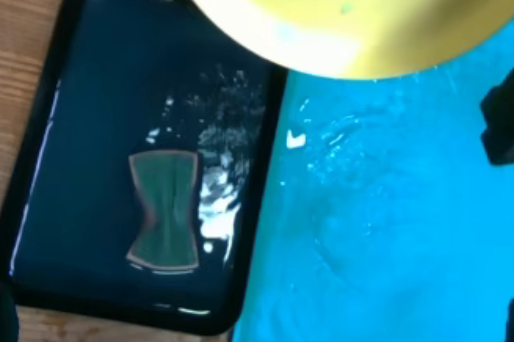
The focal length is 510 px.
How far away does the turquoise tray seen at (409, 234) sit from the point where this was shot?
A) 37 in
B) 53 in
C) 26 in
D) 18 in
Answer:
D) 18 in
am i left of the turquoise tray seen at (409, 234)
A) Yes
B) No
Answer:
A) Yes
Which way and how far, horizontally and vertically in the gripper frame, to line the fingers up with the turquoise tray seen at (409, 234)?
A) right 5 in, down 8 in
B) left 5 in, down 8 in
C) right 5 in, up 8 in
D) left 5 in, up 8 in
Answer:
A) right 5 in, down 8 in
